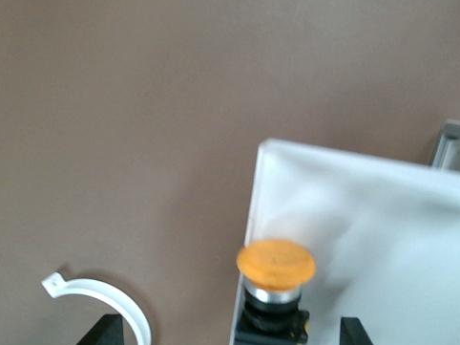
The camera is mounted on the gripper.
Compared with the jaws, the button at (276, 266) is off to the right.
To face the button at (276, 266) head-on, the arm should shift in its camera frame up.
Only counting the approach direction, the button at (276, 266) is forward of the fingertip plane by 0.8 inches.
